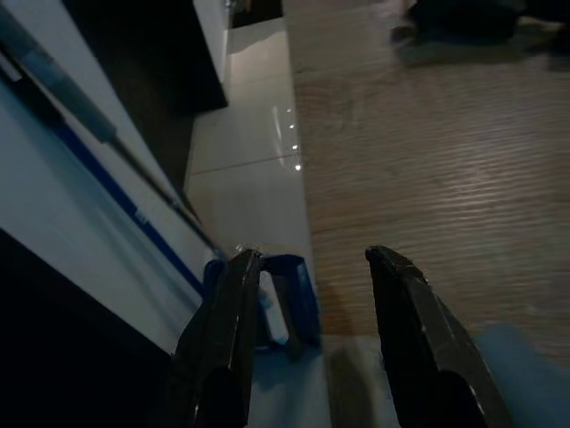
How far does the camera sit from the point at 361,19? Estimated at 25 cm.
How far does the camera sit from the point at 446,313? Estimated at 8 cm.
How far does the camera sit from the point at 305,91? Estimated at 22 cm.
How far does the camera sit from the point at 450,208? Estimated at 15 cm.
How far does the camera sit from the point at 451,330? Estimated at 7 cm.
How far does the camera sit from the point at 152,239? Estimated at 66 cm.
